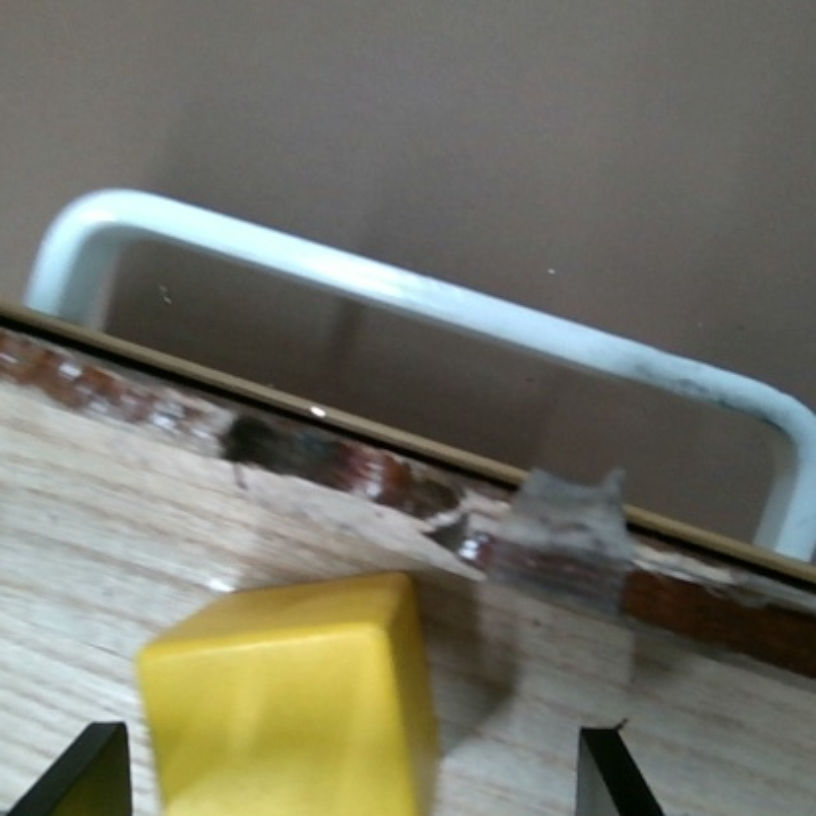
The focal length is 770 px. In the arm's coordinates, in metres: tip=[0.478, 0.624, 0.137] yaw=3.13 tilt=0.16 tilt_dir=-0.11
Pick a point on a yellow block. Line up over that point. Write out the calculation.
Yellow block: at (290, 730)
Spot straight below the gripper: (360, 745)
Error right in the picture ≈ -0.008 m
Error up in the picture ≈ 0.014 m
Picture right, in the arm's axes = (cos(yaw), sin(yaw)) = (cos(3.13), sin(3.13)) = (-1.000, 0.012)
Picture up, in the arm's axes = (-sin(yaw), cos(yaw)) = (-0.012, -1.000)
Move = error right × picture right + error up × picture up = -0.008 × (-1.000, 0.012) + 0.014 × (-0.012, -1.000) = (0.008, -0.014) m
Target = tip + move = (0.478, 0.624) + (0.008, -0.014) = (0.486, 0.610) m
Length of the move = √(0.008² + (-0.014)²) = 0.016 m
Lined up already (within 0.02 m)? 0.016 < 0.02, so yes
